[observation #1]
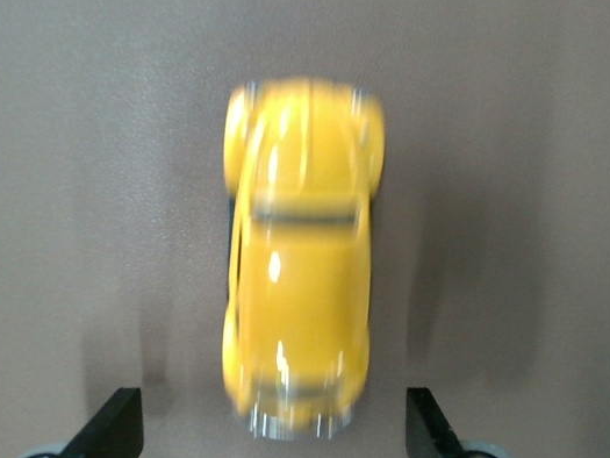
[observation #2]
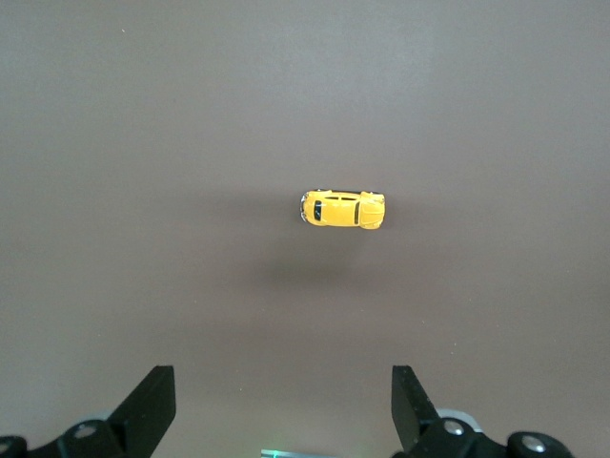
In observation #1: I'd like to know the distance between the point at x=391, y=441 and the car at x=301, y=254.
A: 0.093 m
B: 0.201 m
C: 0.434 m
A
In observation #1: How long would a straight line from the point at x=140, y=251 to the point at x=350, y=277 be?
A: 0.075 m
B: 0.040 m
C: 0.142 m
A
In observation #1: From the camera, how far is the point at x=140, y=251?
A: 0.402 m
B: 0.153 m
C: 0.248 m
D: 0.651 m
B
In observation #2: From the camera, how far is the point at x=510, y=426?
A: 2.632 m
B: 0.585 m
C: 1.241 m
B
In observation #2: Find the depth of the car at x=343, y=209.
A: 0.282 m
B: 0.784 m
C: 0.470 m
C
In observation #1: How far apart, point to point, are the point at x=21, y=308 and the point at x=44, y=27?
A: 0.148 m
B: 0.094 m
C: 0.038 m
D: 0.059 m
B
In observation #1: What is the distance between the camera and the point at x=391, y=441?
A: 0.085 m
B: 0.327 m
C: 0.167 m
C
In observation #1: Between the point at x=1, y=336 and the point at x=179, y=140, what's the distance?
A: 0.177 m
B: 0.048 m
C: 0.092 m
C
